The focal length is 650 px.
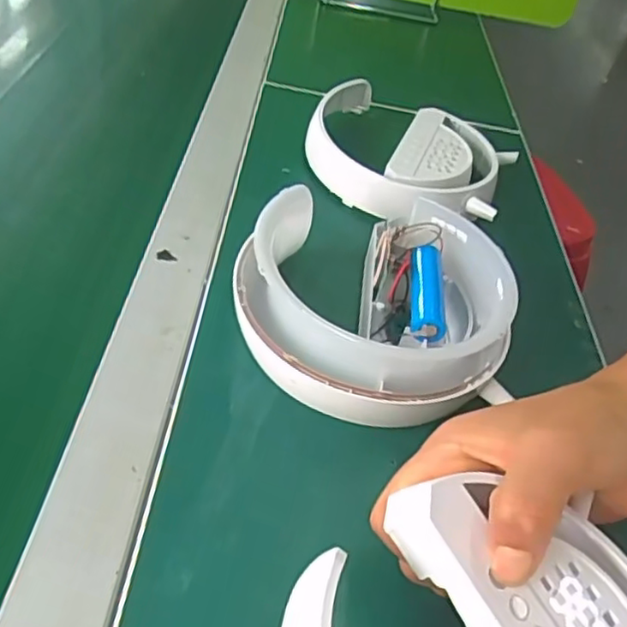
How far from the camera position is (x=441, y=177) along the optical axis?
0.47m

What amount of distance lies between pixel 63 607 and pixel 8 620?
0.73 inches

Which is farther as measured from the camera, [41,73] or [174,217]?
[41,73]

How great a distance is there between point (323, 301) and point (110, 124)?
107.6 centimetres

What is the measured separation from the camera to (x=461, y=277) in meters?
0.39

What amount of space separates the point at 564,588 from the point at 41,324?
2.869 ft

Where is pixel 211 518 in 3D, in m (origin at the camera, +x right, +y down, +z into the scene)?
(-0.044, 0.089, 0.281)

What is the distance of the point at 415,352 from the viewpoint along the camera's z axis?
30.9cm

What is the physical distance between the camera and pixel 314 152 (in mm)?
491

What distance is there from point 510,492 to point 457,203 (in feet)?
0.93

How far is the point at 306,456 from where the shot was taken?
0.31 m

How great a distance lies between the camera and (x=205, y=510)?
0.928ft

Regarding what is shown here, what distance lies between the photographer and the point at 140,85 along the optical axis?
1303mm

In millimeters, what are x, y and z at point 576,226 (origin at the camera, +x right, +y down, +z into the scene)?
(404, -134, 1000)

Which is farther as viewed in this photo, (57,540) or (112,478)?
(112,478)

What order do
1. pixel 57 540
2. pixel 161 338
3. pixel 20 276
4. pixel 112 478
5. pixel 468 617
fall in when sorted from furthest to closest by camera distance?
pixel 20 276 → pixel 161 338 → pixel 112 478 → pixel 57 540 → pixel 468 617

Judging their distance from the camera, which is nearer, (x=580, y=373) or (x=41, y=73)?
(x=580, y=373)

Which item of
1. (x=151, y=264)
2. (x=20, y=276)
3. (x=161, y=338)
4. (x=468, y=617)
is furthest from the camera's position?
(x=20, y=276)

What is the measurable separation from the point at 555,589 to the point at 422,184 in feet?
0.97

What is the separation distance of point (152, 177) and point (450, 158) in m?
1.02

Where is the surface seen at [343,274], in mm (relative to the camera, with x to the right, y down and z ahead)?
(19, -25, 420)

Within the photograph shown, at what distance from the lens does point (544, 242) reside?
0.48 m

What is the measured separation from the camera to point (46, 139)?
129.3cm
